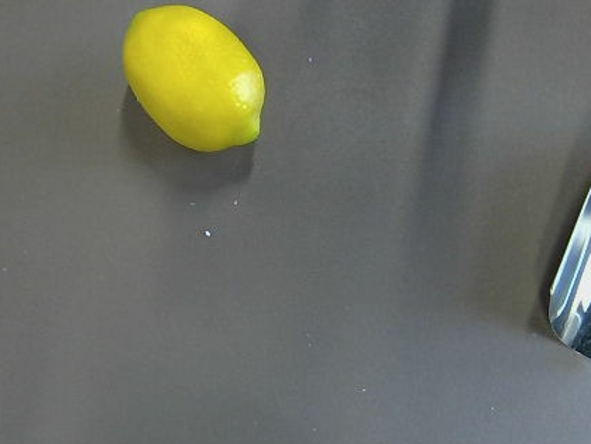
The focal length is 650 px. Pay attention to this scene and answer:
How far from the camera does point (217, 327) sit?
0.355 m

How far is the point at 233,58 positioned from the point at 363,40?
0.318 feet

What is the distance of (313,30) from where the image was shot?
395mm

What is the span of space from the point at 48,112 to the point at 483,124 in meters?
0.253

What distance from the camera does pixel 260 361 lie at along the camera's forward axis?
35.1cm

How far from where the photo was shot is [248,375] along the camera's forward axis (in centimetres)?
34.9

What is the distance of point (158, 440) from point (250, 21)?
24.8 centimetres

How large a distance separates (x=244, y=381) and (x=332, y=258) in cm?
8.3

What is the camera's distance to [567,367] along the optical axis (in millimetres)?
354

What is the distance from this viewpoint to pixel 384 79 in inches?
15.29

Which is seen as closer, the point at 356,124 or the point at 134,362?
the point at 134,362

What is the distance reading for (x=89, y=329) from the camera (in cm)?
35.3

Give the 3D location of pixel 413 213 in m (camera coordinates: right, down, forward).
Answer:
(0.066, -0.005, 0.371)

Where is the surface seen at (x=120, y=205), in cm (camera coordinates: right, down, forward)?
(-10.0, -1.0, 36.9)

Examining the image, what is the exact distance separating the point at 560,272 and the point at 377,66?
153mm

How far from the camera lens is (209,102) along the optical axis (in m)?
0.328

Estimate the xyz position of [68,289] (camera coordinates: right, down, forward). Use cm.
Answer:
(-12.8, 3.8, 35.8)

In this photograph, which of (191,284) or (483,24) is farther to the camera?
(483,24)

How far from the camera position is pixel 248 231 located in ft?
1.203

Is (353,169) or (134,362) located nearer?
(134,362)

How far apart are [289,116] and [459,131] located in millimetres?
97
